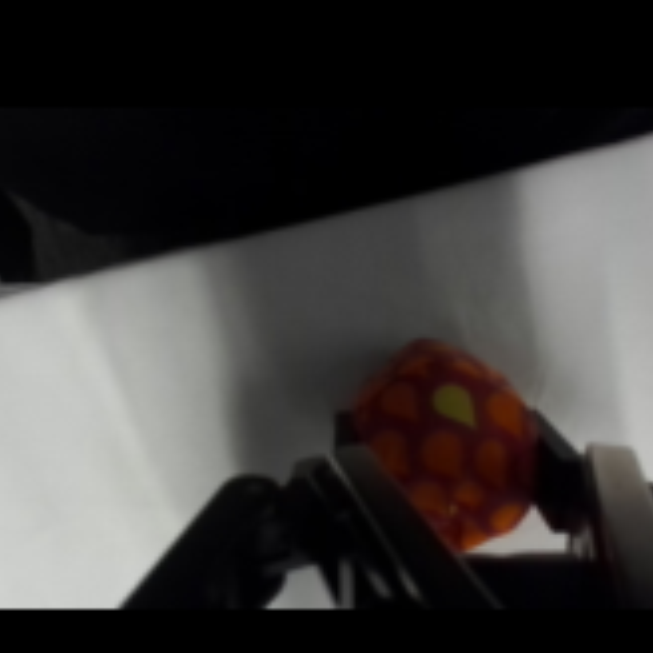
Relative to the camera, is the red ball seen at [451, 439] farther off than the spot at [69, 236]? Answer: No
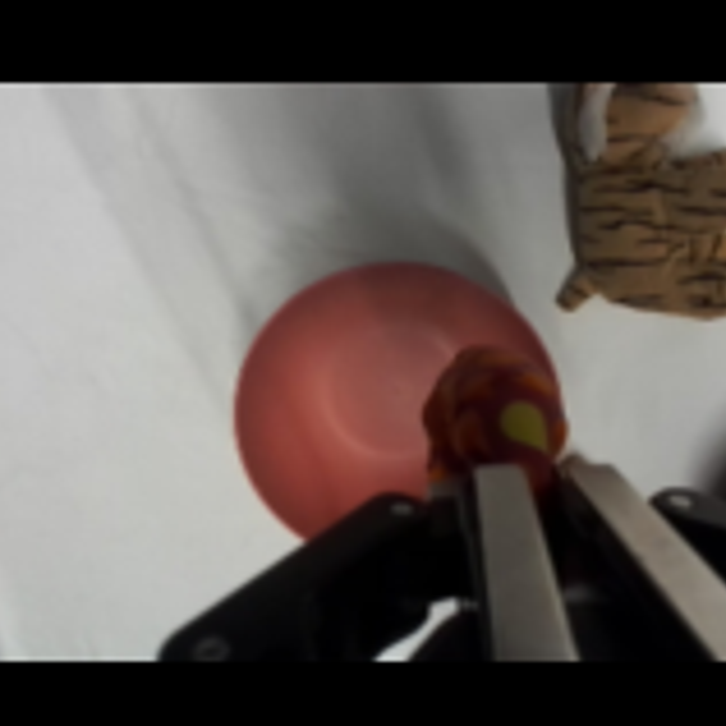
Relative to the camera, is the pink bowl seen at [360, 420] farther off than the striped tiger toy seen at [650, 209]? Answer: Yes
